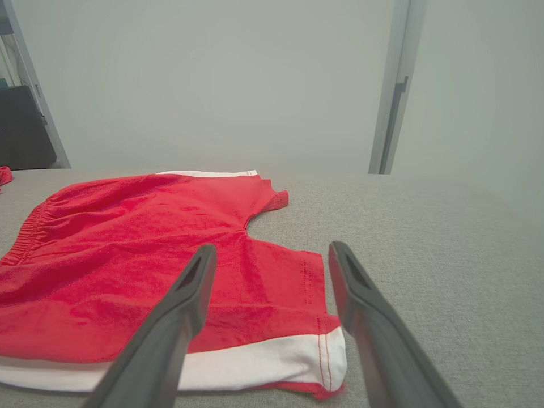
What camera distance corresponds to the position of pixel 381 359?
61 mm

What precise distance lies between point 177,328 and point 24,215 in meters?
0.42

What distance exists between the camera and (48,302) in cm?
21.7

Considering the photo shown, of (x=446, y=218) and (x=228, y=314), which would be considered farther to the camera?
(x=446, y=218)

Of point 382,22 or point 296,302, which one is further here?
point 382,22

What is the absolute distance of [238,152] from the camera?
0.82m

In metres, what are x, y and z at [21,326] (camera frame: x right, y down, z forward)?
(-0.184, 0.090, 0.190)

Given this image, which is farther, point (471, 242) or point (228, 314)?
point (471, 242)

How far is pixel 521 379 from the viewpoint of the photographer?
0.573 ft

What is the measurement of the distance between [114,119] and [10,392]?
2.569ft

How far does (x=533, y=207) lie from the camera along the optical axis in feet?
2.65

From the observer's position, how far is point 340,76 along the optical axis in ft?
2.32

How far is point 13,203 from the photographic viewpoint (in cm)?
39.6

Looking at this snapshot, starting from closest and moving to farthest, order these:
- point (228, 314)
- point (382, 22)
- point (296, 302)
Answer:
point (228, 314) < point (296, 302) < point (382, 22)

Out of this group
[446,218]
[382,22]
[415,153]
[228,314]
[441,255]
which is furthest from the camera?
[415,153]

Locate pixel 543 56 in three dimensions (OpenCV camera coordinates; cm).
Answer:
(61.0, -33.3, 63.2)

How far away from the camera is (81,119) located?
0.82m

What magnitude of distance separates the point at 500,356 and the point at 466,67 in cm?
70.1

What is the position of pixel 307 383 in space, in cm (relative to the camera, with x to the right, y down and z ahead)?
(2.3, 11.7, 17.1)

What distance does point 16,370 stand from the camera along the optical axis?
0.583ft

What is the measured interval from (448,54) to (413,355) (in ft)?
2.62

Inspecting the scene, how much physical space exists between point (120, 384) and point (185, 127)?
32.26 inches

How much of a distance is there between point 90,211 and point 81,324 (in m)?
0.16
